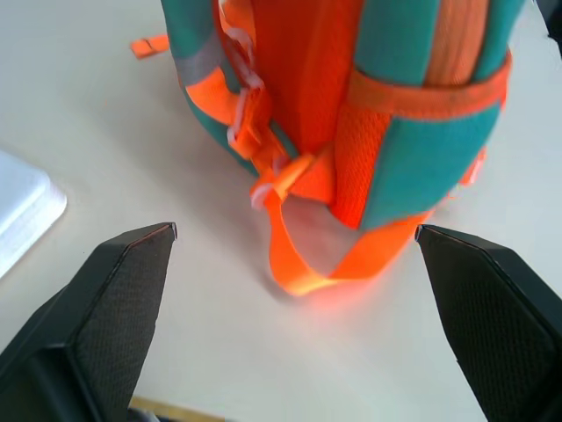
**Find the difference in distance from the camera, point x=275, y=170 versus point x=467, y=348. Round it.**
12 centimetres

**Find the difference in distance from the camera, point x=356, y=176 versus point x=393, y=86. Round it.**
4 centimetres

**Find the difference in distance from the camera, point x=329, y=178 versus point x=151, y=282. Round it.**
9 centimetres

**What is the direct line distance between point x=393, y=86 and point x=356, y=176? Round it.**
5 centimetres

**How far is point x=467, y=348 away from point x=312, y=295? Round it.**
12 centimetres

